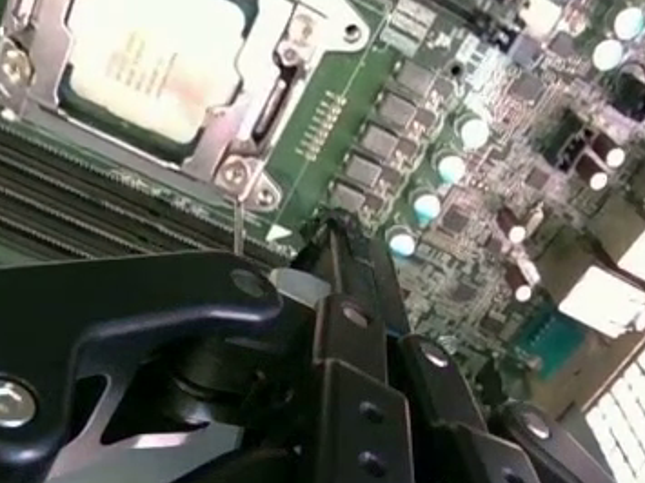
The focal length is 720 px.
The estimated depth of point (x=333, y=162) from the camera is 9.0 inches.
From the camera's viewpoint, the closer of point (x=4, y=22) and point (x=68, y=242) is point (x=4, y=22).
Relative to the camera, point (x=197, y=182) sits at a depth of 9.0 inches.
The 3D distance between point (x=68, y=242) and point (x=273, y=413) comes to 6.0 inches.
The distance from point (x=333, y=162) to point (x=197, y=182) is 1.7 inches.
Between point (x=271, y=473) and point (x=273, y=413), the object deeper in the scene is point (x=273, y=413).
